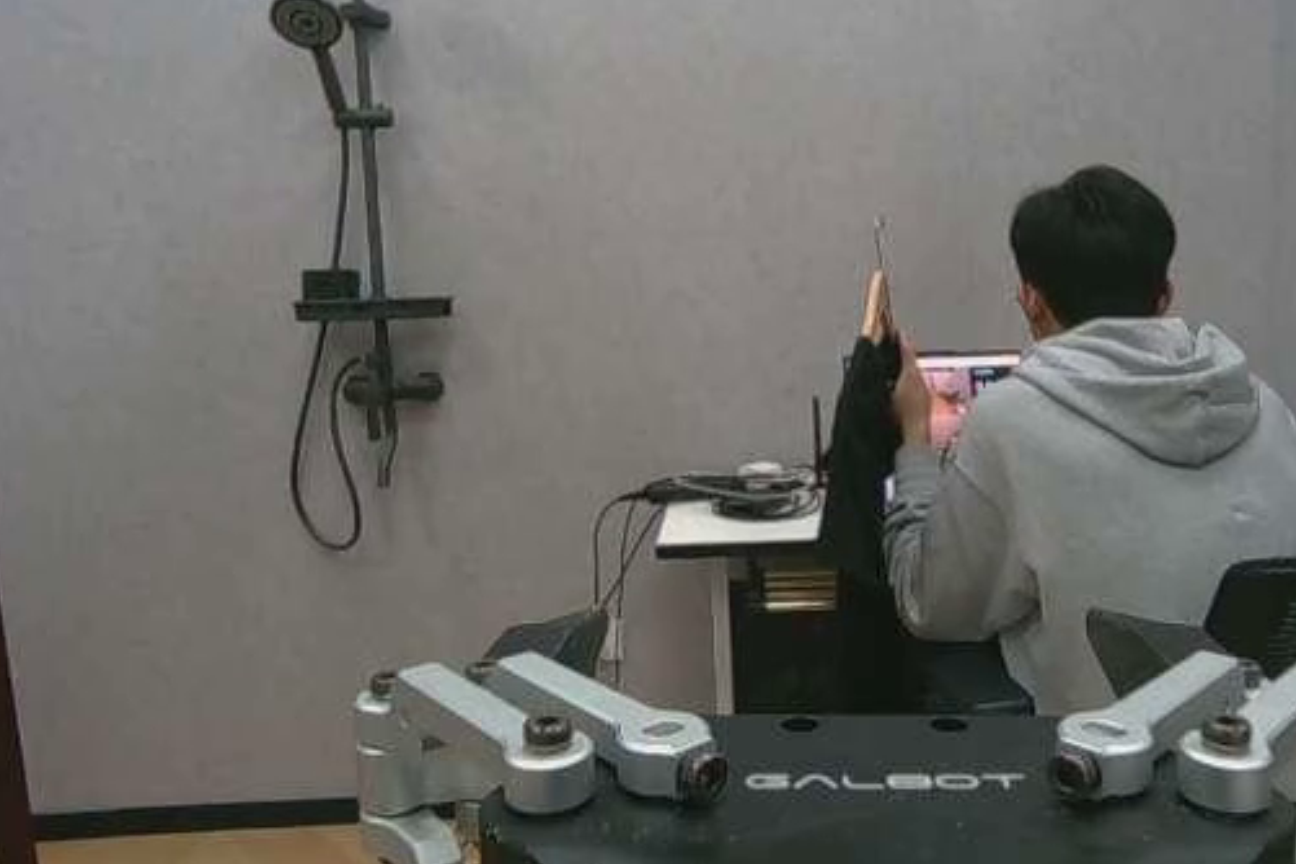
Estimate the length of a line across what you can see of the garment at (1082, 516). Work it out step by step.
Real span ≈ 49.8 cm
Edges: (911, 627), (1274, 393)
Span in pixels = √((1274 - 911)² + (627 - 393)²) = 432 px
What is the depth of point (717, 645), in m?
1.906
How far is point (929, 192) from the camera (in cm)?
207.2
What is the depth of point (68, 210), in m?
1.990
